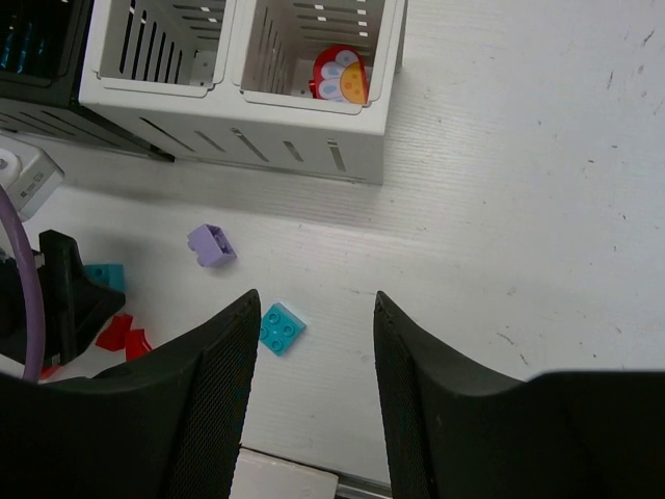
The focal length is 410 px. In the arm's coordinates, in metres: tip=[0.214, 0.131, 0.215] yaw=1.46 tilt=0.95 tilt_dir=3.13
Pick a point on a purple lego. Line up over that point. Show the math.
Purple lego: pixel (209, 241)
Going straight down, the gripper lands at: (357, 288)
Error right in the picture ≈ -0.120 m
Error up in the picture ≈ 0.038 m
Picture right, in the arm's axes = (cos(yaw), sin(yaw)) = (cos(1.46), sin(1.46)) = (0.111, 0.994)
Picture up, in the arm's axes = (-sin(yaw), cos(yaw)) = (-0.994, 0.111)
Move = error right × picture right + error up × picture up = -0.120 × (0.111, 0.994) + 0.038 × (-0.994, 0.111) = (-0.051, -0.115) m
Target = tip + move = (0.214, 0.131) + (-0.051, -0.115) = (0.163, 0.016) m
Distance to move = √((-0.051)² + (-0.115)²) = 0.126 m
Already lined up (within 0.02 m)? 0.126 ≥ 0.02, so no
